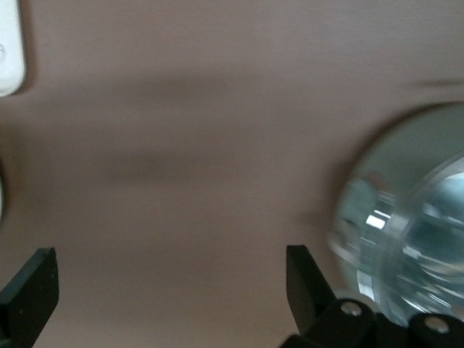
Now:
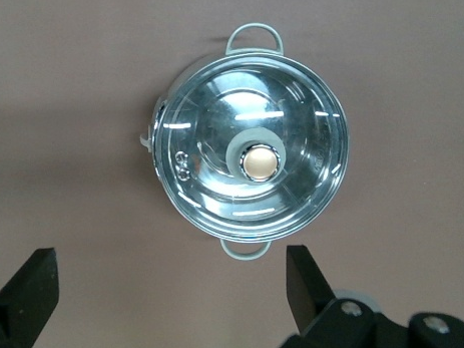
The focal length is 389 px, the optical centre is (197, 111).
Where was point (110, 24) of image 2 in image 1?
[274, 61]
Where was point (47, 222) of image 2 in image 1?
[176, 319]
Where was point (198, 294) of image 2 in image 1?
out of view
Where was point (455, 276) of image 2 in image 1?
out of view
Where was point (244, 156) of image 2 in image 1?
out of view
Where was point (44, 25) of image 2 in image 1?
[182, 63]
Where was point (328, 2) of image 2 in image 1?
out of view
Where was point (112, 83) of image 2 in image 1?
[273, 144]
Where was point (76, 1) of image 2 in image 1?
[227, 29]
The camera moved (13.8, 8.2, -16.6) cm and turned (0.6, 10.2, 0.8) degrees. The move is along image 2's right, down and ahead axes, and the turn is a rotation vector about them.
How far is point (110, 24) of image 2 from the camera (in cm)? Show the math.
Match in image 1: (274, 61)
Lens distortion: small
Without the rotation = (274, 61) rotated by (-0.6, -10.2, -0.8) degrees = (203, 65)
Parallax in x = 203 - 110 = 93 px
Pixels from centre = 203 - 197 = 6 px
Depth = (focal length * move right - pixels from centre * move ahead) / parallax = (389 * 13.8 - 6 * (-16.6)) / 93 = (5368.2 - (-99.6)) / 93 = 5467.8 / 93 = 58.8 cm
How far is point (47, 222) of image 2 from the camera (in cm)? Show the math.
Match in image 1: (176, 319)
Lens distortion: small
Without the rotation = (176, 319) rotated by (-0.6, -10.2, -0.8) degrees = (108, 330)
Parallax in y = 330 - 222 = 108 px
Pixels from centre = 330 - 111 = 219 px
Depth = (focal length * move down - pixels from centre * move ahead) / parallax = (389 * 8.2 - 219 * (-16.6)) / 108 = (3189.8 - (-3635.4)) / 108 = 6825.2 / 108 = 63.2 cm
